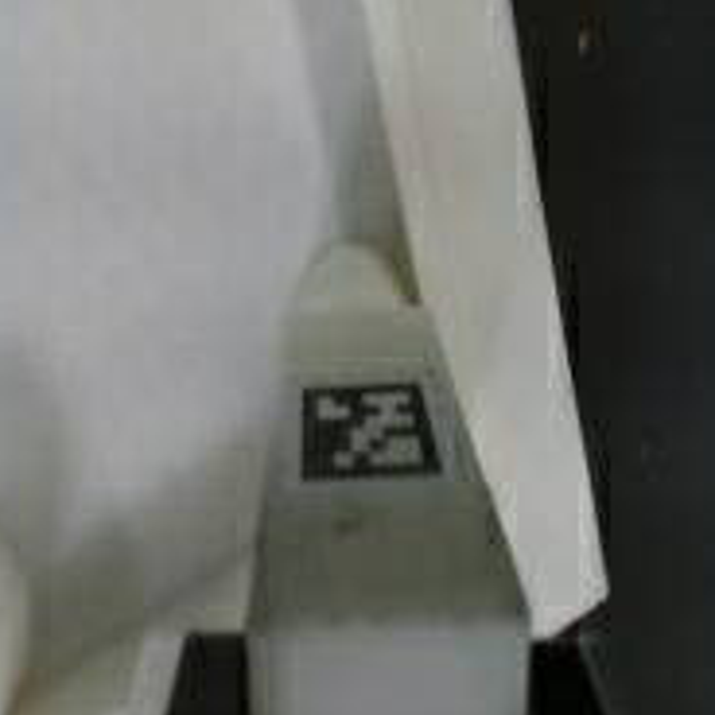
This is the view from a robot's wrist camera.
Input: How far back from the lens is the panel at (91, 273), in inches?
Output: approximately 6.1 inches
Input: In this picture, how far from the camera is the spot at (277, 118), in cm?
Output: approximately 15.1 centimetres
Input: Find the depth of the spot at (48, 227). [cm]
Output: approximately 15.4 centimetres
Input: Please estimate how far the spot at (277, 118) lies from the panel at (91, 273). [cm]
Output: approximately 5.3 centimetres
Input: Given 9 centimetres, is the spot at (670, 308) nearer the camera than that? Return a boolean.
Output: false
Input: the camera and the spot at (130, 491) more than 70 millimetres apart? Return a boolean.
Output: true
